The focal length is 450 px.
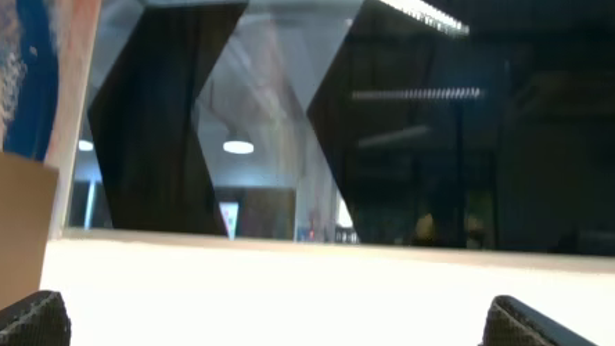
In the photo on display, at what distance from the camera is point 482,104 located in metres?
0.708

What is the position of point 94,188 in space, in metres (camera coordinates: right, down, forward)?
(-0.378, 0.028, 0.773)

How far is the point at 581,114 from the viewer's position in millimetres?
685

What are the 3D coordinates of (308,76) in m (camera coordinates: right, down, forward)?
(0.000, -0.163, 0.759)

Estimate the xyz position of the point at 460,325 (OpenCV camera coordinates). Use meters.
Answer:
(0.203, 0.204, 0.623)

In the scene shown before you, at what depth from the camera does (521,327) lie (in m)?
0.086

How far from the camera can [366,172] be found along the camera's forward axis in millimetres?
718

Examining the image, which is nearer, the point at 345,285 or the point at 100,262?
the point at 345,285

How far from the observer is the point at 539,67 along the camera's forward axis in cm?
70.4

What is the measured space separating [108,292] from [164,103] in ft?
1.096

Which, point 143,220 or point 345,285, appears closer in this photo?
point 345,285

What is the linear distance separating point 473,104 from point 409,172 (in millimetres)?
144

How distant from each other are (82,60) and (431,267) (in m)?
0.706

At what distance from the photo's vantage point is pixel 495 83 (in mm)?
710

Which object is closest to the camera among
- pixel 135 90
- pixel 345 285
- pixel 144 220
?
pixel 345 285

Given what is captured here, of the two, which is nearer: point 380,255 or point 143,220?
point 380,255

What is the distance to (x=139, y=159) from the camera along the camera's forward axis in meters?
0.775

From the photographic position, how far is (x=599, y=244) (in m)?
0.652

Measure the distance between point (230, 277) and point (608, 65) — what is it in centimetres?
64.3

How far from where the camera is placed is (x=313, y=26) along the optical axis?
2.533ft

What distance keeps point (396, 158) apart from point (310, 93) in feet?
0.582

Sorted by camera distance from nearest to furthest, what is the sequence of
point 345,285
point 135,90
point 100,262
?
point 345,285 < point 100,262 < point 135,90

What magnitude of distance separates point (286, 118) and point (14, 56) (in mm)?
449
